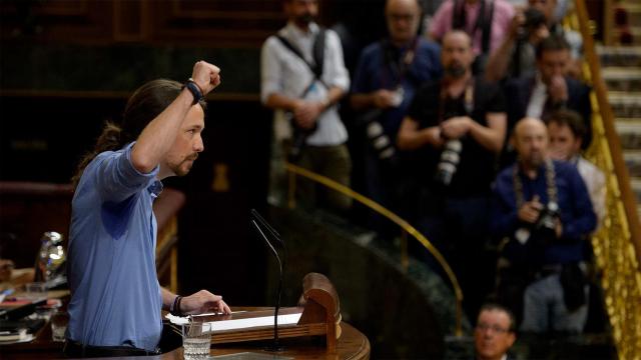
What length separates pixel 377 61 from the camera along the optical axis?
15.8 m

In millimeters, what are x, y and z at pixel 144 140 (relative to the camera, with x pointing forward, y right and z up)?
(6426, -463, 104)

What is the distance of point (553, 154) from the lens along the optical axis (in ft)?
47.2

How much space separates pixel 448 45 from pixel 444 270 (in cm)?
167

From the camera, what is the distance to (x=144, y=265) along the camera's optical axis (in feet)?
22.7

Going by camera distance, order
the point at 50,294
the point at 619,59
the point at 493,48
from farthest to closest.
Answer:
the point at 619,59 → the point at 493,48 → the point at 50,294

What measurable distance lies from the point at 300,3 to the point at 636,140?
2974mm

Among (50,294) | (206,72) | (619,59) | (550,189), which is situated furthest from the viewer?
(619,59)

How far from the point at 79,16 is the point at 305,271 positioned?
4.64 m

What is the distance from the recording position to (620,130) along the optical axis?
17.6m

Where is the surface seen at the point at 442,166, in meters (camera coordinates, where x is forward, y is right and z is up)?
(14.34, 0.72, 0.08)

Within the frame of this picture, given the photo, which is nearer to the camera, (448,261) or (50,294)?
(50,294)

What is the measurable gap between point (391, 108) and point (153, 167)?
923cm

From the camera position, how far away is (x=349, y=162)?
1639 cm

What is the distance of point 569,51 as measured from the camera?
15258mm

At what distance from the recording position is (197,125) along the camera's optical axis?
6.87 metres

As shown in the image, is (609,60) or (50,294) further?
(609,60)

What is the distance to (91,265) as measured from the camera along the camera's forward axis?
6832mm

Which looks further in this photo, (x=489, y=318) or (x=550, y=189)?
(x=550, y=189)

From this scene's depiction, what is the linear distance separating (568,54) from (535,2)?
105 cm

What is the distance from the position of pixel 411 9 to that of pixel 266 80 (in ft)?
3.97

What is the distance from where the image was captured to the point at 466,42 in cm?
1436

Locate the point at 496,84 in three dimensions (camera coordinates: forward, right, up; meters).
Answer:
(14.69, 1.06, 0.58)
